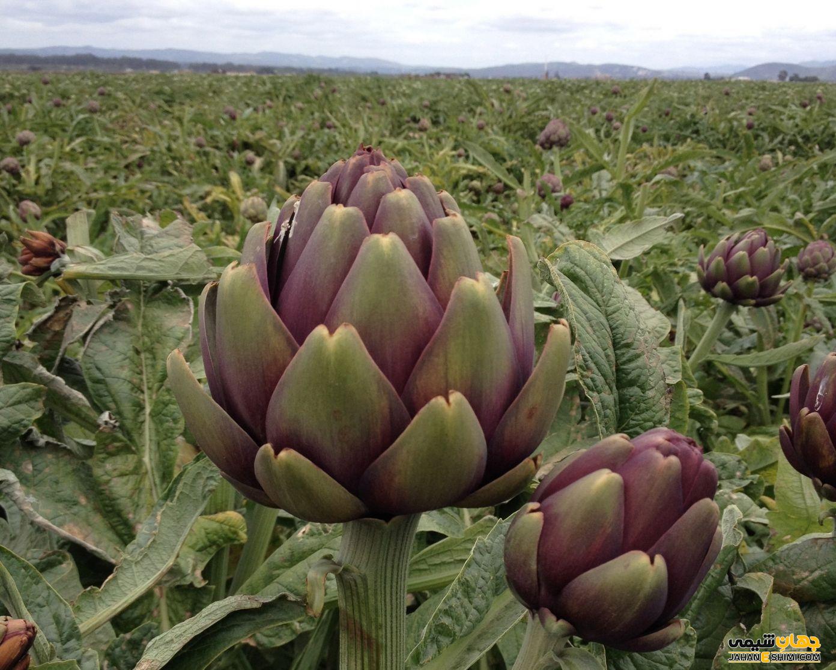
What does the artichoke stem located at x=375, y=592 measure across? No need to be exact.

Maybe 0.02 meters.

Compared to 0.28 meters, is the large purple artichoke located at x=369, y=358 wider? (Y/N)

N

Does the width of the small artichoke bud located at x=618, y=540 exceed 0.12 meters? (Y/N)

N

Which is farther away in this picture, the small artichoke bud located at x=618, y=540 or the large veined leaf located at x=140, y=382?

It's the large veined leaf.

